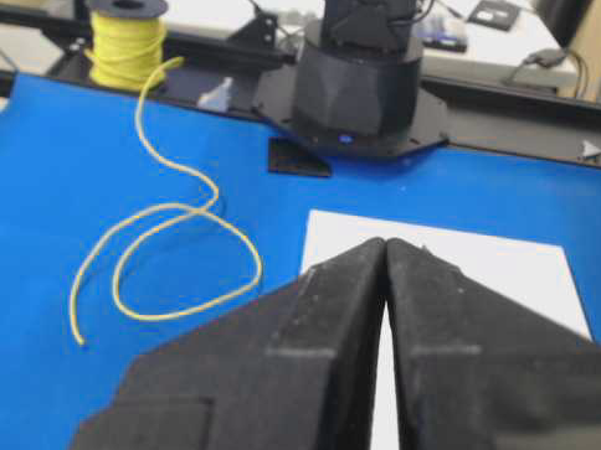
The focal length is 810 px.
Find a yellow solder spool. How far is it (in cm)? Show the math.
Location: (126, 36)
Edges: (92, 40), (164, 40)
Apparent span = 164 − 92 = 72 px
Real span ≈ 6.9 cm
Distance from the camera = focal length × real span / apparent span = 810 × 6.9 / 72 = 77.6 cm
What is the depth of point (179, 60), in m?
0.869
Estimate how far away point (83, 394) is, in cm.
47.3
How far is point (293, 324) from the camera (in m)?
0.093
